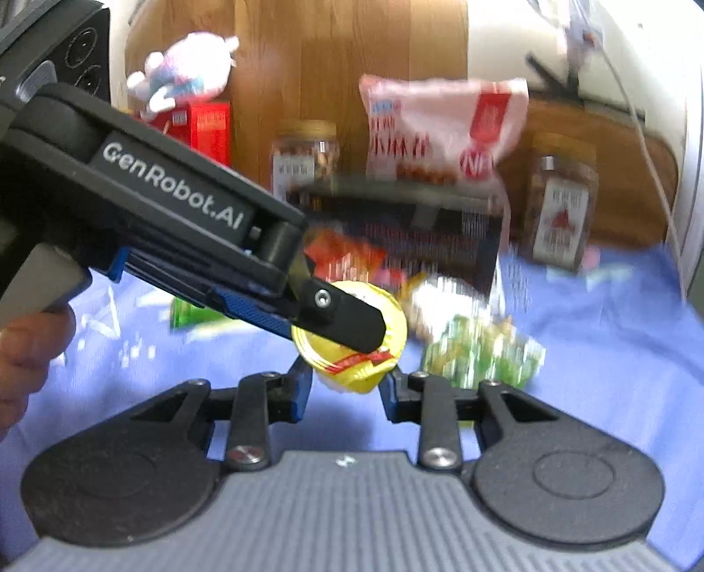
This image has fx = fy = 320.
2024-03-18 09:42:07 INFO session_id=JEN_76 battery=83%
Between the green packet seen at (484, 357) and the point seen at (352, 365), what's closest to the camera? The point seen at (352, 365) is nearer.
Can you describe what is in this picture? A gripper and a second handheld device labelled GenRobot.AI meet at a small yellow-topped item above a blue cloth, with snack packets, jars, a dark box and a plush toy in the background.
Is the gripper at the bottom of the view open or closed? Partly open, around a yellow item
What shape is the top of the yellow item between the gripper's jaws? The top of the yellow item is round.
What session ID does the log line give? The session ID in the log line is JEN_76.
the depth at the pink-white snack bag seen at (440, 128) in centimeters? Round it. Its depth is about 38 cm.
